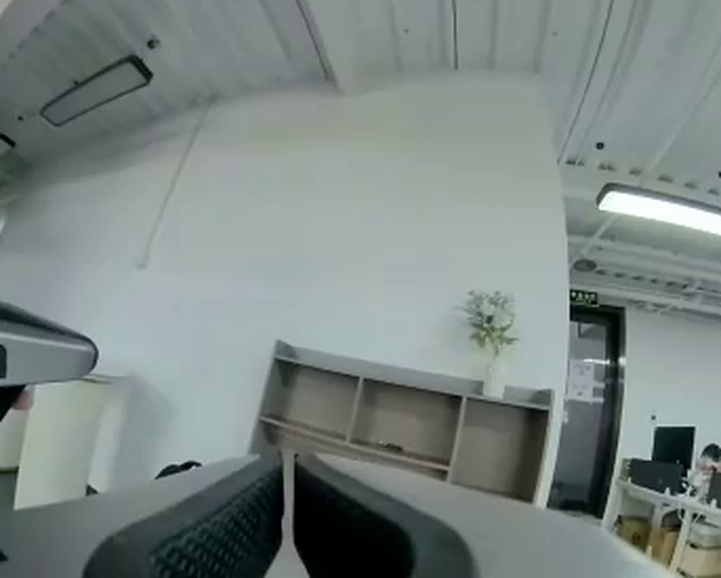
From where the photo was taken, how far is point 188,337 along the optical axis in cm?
129.6

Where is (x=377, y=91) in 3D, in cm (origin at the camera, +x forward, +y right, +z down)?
(157.0, 12.5, -104.2)

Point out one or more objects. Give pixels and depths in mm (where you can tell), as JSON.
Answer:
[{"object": "doorway", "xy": [593, 406]}, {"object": "shelf", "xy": [404, 423], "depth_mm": 1065}, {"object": "wall", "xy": [301, 217], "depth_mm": 1388}, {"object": "potted plant", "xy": [490, 316], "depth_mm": 958}]

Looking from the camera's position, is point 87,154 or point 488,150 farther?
point 87,154

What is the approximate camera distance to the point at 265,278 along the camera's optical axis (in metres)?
1.32

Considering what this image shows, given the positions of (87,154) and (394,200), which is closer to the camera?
(394,200)

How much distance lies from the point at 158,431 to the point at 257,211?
3.751 ft

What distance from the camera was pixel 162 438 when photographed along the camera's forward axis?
3.815 feet

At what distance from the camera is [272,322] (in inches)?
49.27

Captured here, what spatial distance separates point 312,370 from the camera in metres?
1.14

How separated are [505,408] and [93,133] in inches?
134.26

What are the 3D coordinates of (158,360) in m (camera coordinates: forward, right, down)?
(1.285, -0.937, 0.344)

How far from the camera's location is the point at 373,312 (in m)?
1.20

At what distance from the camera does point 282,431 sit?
108.7cm

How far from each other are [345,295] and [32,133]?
3.40 meters

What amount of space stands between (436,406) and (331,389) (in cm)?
36.7

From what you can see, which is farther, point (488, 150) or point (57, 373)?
point (488, 150)

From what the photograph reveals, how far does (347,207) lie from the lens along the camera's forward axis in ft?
4.47
